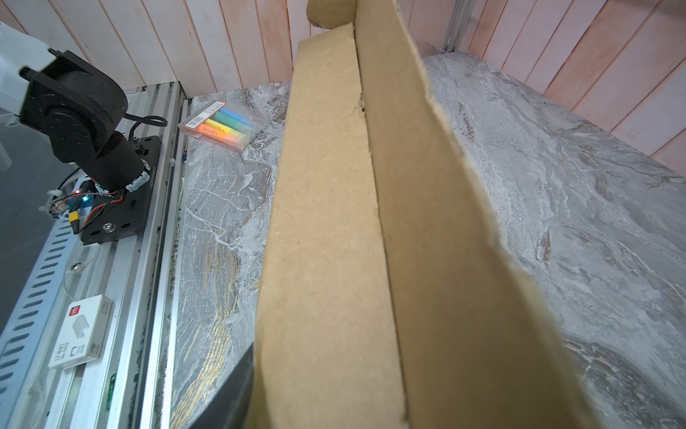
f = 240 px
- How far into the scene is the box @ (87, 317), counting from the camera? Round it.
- About 0.24 meters
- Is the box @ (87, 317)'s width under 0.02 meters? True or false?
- False
